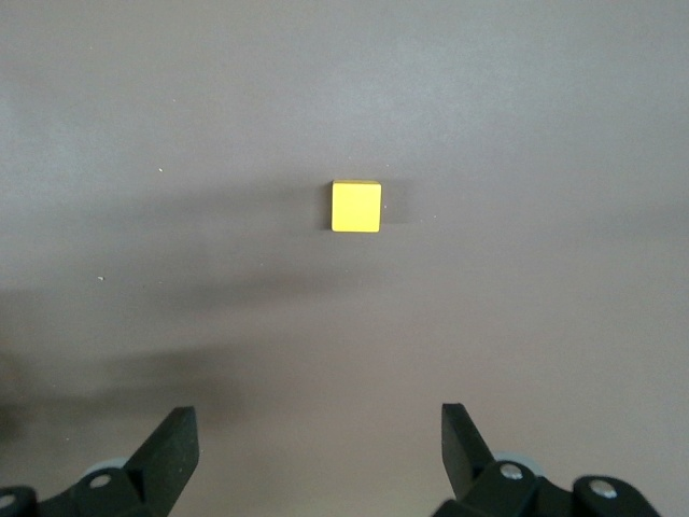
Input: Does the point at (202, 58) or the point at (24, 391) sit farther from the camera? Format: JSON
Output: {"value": "point at (24, 391)"}
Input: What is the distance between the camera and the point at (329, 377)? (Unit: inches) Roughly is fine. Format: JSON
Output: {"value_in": 21}
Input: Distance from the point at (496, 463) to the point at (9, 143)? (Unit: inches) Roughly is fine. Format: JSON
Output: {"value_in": 22}
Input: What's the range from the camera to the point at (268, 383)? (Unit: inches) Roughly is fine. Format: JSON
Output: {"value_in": 21}
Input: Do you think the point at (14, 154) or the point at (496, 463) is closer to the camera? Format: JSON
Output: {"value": "point at (496, 463)"}
